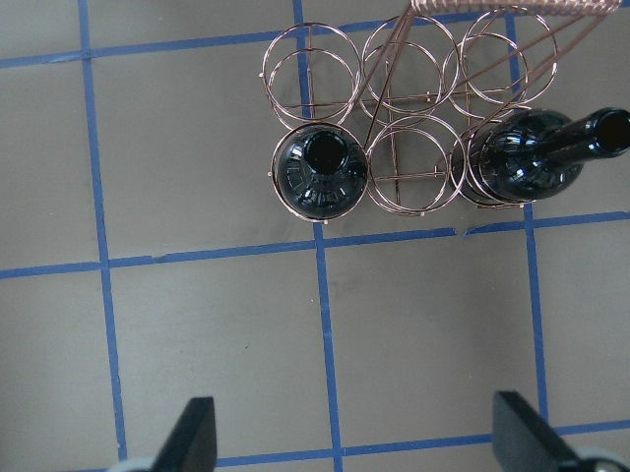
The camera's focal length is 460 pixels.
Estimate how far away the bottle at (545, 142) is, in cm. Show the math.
True size: about 6.6 cm
Endpoints: (545, 110), (546, 196)
Apparent size = sqrt((546 - 545)^2 + (196 - 110)^2) = 86 px
Distance = focal length * true size / apparent size = 460 * 6.6 / 86 = 35.3 cm
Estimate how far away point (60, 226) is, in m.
0.52
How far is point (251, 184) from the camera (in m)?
0.52
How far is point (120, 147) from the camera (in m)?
0.51
